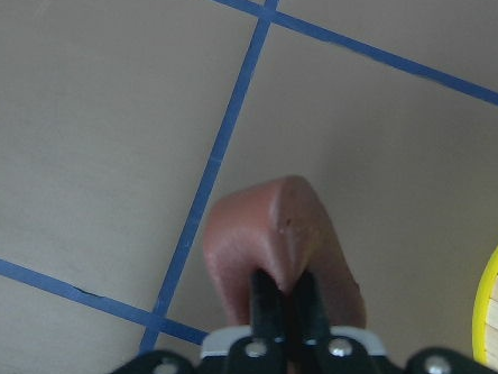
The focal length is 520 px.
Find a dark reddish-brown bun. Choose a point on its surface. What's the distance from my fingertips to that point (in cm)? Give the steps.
Where the fingertips would meet: at (282, 306), depth ≈ 16.0 cm
Dark reddish-brown bun: at (277, 230), depth ≈ 14.6 cm
Ahead = object depth − fingertip depth = 14.6 − 16.0 = -1.4 cm
Right of the fingertips ≈ -0.2 cm
Down from the fingertips ≈ -2.7 cm
Straight-line distance = √(ahead² + right² + down²) = √((-1.4)² + (-0.2)² + (-2.7)²) = 3.0 cm
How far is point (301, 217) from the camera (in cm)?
15.3
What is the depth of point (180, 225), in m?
0.376
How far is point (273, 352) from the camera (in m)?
0.113
